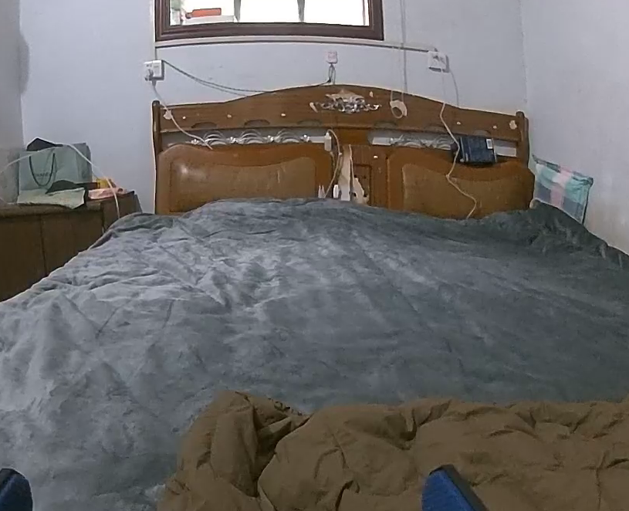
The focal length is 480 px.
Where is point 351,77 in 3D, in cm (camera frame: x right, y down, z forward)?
(19.9, -84.3, 213.5)

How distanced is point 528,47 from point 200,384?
2.337 metres

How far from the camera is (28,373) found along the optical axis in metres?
0.533

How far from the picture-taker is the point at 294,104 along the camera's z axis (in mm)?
2113

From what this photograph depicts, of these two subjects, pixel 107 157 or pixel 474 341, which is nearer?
pixel 474 341

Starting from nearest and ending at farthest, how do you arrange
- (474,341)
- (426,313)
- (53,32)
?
(474,341)
(426,313)
(53,32)

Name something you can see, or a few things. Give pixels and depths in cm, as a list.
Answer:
- bed (71, 388): 50.7 cm

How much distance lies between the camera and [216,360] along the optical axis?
2.078 ft

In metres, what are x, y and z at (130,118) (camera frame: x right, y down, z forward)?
(-0.845, -0.686, 2.089)

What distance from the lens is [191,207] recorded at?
200.1cm

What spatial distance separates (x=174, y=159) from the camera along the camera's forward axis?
6.744 ft

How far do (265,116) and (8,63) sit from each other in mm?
1314

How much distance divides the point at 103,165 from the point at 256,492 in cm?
216.6

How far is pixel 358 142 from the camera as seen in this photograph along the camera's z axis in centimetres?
212.2

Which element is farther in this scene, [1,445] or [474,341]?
[474,341]

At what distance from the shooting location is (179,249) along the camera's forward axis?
52.12 inches

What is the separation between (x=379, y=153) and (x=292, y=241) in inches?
34.16

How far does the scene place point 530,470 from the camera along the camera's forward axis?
27.7 centimetres
